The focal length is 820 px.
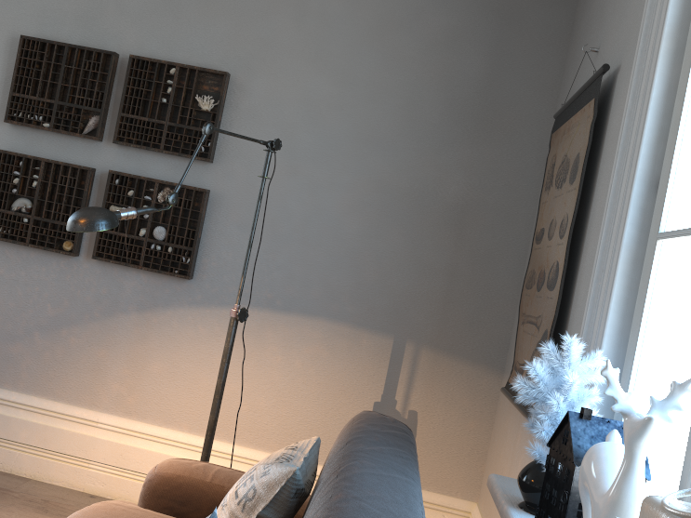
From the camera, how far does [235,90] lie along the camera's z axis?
12.3ft

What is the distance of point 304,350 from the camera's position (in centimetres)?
369

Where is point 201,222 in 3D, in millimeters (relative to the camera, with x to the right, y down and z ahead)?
(-647, -163, 3669)

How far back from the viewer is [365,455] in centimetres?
191

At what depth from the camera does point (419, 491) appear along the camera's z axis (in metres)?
1.82

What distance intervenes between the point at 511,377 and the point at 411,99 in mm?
1291

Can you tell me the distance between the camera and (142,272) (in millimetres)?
3743

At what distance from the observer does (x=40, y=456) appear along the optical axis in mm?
3723

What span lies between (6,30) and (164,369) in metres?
1.78

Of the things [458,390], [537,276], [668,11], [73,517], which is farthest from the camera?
[458,390]

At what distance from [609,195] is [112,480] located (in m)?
2.57

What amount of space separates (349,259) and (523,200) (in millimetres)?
802

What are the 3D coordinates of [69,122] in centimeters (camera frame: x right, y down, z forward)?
(-129, -64, 377)

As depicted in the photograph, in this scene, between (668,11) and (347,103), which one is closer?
(668,11)

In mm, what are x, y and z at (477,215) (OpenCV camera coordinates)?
(578, -193, 3656)

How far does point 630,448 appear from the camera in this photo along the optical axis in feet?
3.98

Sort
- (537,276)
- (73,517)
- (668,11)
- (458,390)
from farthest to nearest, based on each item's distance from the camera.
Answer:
(458,390) → (537,276) → (73,517) → (668,11)

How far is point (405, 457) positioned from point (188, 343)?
1888 mm

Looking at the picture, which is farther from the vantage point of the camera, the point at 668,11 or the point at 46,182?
the point at 46,182

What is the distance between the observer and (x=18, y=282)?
3.78 m

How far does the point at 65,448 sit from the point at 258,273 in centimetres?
118

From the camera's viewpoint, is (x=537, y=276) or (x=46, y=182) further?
(x=46, y=182)

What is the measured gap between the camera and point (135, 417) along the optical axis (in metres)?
3.73
